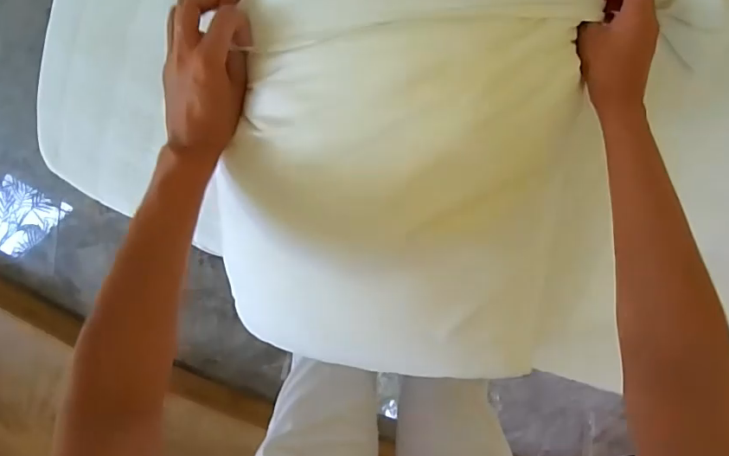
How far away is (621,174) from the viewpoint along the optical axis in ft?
1.372

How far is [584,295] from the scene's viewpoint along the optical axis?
2.150 feet

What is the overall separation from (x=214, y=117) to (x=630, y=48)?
383 millimetres

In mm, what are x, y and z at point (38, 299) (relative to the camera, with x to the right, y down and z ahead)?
(-1055, 239, 1468)

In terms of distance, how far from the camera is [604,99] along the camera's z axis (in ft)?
1.417

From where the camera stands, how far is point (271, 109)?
44.6 centimetres

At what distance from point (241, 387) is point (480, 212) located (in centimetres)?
135.2

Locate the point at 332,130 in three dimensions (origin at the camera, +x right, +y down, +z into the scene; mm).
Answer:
(-26, -79, 424)

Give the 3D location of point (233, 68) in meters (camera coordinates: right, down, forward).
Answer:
(-0.121, -0.145, 0.460)

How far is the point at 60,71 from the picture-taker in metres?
0.596

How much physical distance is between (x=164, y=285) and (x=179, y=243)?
1.64 inches

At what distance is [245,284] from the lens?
2.037 feet

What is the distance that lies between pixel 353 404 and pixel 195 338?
3.152ft

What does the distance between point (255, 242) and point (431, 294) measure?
0.627ft

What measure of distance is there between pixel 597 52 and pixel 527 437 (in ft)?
5.218

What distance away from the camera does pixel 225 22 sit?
0.433 m

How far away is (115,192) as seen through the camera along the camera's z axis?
65.7cm

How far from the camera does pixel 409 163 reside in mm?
428
